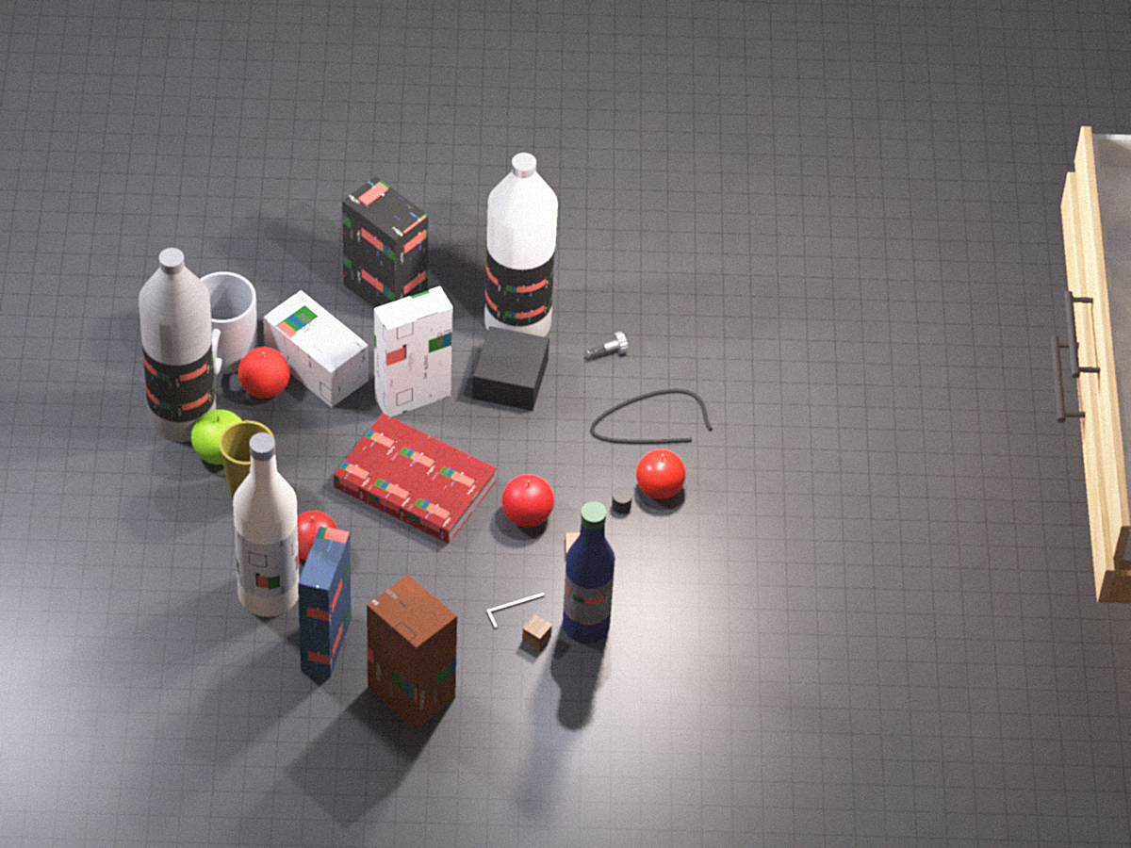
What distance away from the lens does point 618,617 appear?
190.42 inches

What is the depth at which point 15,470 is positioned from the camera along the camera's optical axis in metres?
4.95

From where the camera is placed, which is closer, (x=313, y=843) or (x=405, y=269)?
(x=313, y=843)

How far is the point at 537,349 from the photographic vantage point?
16.539 feet

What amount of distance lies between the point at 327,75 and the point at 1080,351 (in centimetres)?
119.4

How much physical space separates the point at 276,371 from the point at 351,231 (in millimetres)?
216

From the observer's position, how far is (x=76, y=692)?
15.546ft

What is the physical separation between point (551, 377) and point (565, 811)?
0.67 metres

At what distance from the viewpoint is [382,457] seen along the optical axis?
16.229ft

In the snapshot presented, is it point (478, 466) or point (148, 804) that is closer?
point (148, 804)

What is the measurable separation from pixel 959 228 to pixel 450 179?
697mm

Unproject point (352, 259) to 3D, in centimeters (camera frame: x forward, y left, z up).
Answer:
(510.2, 28.1, 21.6)

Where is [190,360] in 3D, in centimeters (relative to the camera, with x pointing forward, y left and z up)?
(486.5, 47.0, 8.0)

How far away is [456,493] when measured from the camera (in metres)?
4.92

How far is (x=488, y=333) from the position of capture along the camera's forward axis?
505.5 cm

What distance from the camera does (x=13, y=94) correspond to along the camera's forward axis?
5.36m
